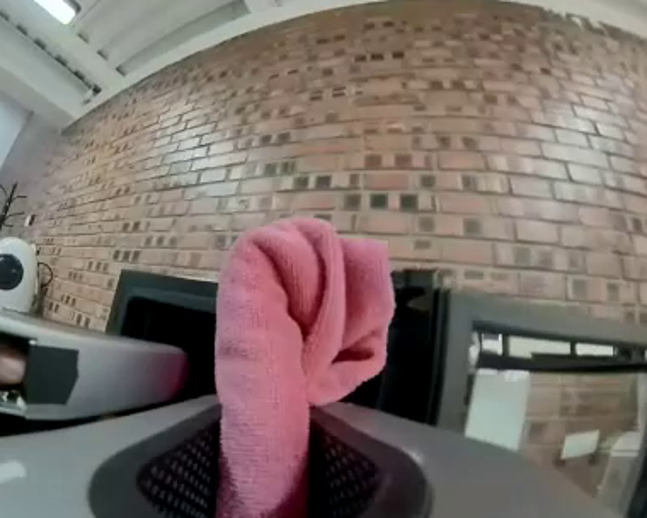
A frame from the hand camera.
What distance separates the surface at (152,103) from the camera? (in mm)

Approximately 1106 mm.

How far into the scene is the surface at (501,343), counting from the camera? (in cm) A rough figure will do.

Approximately 13 cm.

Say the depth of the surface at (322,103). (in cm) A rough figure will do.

Approximately 78 cm.

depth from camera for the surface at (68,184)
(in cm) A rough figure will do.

Approximately 114 cm.

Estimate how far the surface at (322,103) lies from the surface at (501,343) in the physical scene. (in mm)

Approximately 860 mm.

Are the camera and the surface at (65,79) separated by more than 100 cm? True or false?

True.

